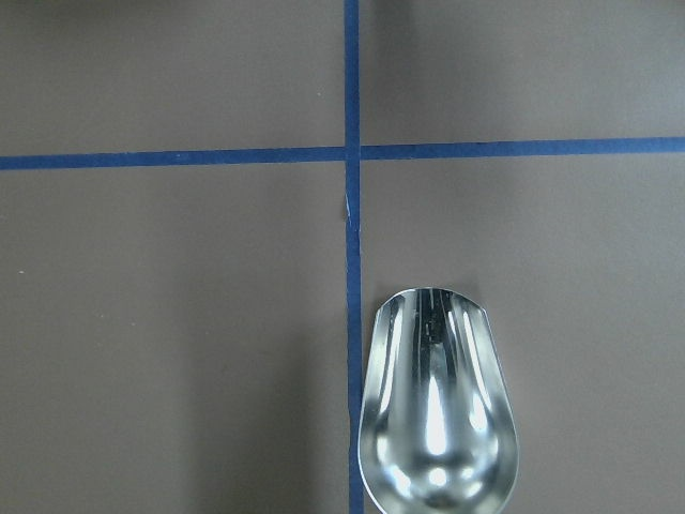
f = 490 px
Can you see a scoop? Yes.
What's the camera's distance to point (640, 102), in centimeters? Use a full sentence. The camera sees point (640, 102) at a depth of 33.0 centimeters.
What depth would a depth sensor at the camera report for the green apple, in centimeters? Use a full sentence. The camera can't see the green apple from here.
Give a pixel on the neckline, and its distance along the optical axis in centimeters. I don't see any neckline in this image.
